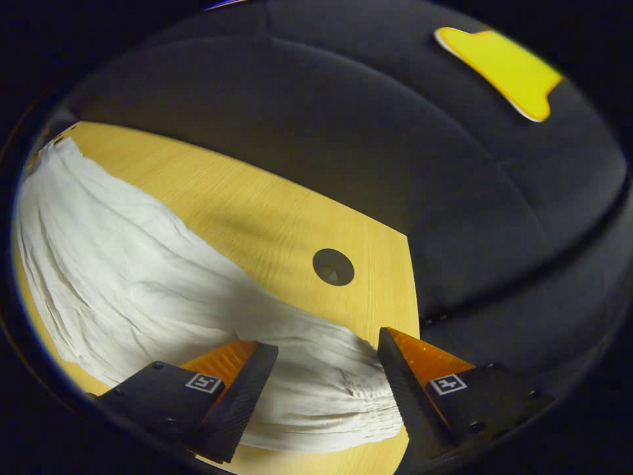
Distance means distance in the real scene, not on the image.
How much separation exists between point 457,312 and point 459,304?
0.022m

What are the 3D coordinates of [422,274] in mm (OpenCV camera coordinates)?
(227, 90, 408)

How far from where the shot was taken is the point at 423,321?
17.09 inches

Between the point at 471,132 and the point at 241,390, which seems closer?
the point at 241,390

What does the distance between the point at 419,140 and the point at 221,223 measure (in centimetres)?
27.1

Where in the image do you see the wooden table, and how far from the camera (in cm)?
(273, 204), 30.7 cm

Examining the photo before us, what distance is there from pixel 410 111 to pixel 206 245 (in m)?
0.282

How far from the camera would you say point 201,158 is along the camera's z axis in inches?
12.09

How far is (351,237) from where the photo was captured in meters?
0.335

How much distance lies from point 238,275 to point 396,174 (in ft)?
0.819

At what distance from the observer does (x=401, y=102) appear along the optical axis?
0.563 feet

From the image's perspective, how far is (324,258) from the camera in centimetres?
28.2

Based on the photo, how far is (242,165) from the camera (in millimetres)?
336

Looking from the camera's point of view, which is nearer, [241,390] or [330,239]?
[241,390]

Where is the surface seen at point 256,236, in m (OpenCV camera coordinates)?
(-0.075, -0.002, 0.257)

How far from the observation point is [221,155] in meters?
0.332

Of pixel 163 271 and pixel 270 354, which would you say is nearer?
pixel 270 354

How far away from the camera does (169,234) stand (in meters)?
0.191
